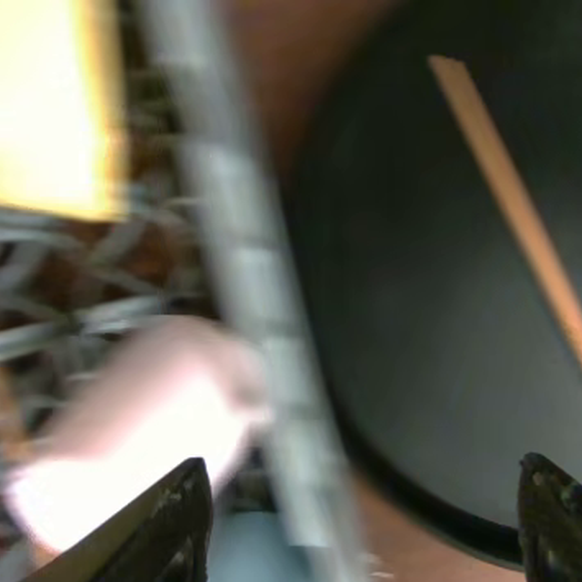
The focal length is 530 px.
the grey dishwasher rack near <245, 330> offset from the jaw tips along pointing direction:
13.2 cm
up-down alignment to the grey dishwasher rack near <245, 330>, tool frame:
down: 4.4 cm
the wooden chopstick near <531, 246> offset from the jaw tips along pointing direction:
21.4 cm
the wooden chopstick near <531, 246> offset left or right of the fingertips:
right: 9.3 cm
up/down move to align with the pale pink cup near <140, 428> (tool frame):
down: 5.8 cm
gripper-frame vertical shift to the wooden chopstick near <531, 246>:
down: 3.6 cm
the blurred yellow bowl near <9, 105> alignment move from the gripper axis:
left: 11.2 cm and up: 5.3 cm
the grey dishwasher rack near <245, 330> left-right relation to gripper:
left
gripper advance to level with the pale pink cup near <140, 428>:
8.3 cm
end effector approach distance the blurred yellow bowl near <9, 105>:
10.4 cm
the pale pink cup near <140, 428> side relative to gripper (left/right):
left
